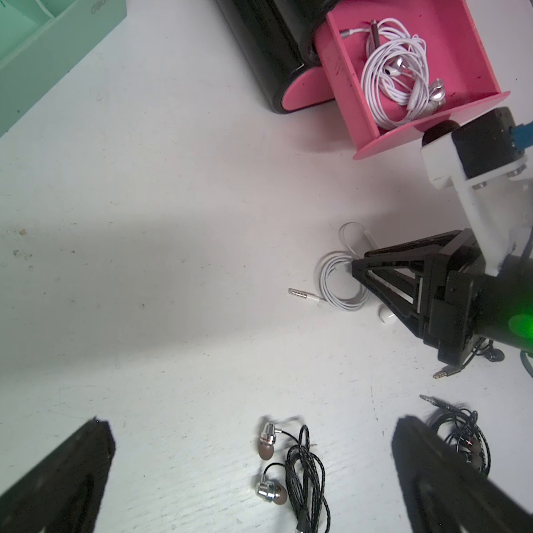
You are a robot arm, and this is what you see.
Q: What is the fingertip distance to the pink plastic drawer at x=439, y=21?
A: About 0.383m.
